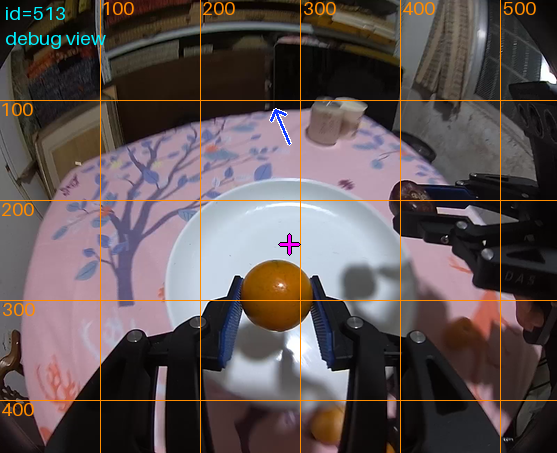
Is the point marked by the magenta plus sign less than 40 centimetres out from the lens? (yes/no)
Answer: Yes.
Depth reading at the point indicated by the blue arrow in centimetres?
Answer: It's roughly 109.7 centimetres from the lens.
